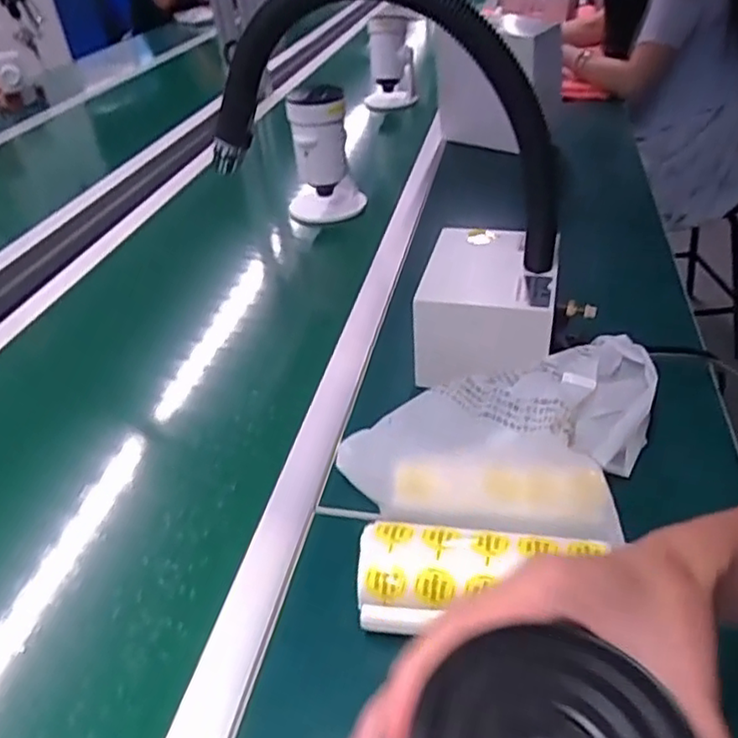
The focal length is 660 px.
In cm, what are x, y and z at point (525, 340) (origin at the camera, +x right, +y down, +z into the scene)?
(14.3, -2.6, 60.1)

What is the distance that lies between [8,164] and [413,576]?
75.62 inches

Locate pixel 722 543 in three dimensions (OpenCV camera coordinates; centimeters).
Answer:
(15.7, 7.8, 29.3)

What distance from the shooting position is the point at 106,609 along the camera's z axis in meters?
0.491

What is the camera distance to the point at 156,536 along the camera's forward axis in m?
0.543

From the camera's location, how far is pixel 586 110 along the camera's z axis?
1.316m

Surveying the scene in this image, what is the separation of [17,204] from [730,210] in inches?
75.41

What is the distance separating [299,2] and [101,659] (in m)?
0.524

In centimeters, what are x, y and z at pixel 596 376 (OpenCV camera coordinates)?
(20.4, 0.6, 59.0)

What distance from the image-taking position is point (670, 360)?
0.663m

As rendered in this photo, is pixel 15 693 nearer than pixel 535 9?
Yes

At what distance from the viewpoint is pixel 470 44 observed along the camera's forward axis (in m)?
0.532

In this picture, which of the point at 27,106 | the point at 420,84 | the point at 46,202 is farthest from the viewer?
the point at 46,202

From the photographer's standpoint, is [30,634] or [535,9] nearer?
[30,634]

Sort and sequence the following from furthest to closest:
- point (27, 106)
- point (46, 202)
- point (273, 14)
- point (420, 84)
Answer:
point (46, 202) > point (27, 106) > point (420, 84) > point (273, 14)

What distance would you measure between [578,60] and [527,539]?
117.0 cm

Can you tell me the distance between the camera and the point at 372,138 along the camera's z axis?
5.118 feet

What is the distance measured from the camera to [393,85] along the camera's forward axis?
1493mm

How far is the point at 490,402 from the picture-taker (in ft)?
1.878

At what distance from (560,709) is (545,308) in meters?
0.425

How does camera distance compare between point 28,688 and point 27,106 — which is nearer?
point 28,688

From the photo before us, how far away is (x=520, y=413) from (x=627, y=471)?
9.9 centimetres

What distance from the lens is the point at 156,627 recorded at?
0.473m
